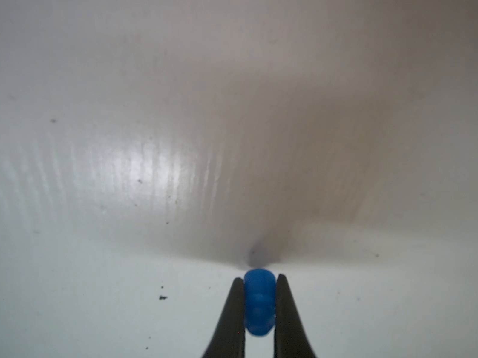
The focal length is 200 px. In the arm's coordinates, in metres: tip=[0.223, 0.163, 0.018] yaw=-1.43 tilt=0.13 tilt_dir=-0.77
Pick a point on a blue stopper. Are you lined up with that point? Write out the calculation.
Blue stopper: at (259, 307)
Spot straight below the gripper: (255, 289)
Gap right in the picture ≈ 0.001 m
Gap up in the picture ≈ 0.004 m
Picture right, in the arm's axes = (cos(yaw), sin(yaw)) = (cos(-1.43), sin(-1.43)) = (0.140, -0.990)
Picture up, in the arm's axes = (-sin(yaw), cos(yaw)) = (0.990, 0.140)
Move = gap right × picture right + gap up × picture up = 0.001 × (0.140, -0.990) + 0.004 × (0.990, 0.140) = (0.004, 0.000) m
Target = tip + move = (0.223, 0.163) + (0.004, 0.000) = (0.227, 0.163) m
Length of the move = √(0.004² + 0.000²) = 0.004 m
Lined up (within 0.02 m)? 0.004 < 0.02, so yes
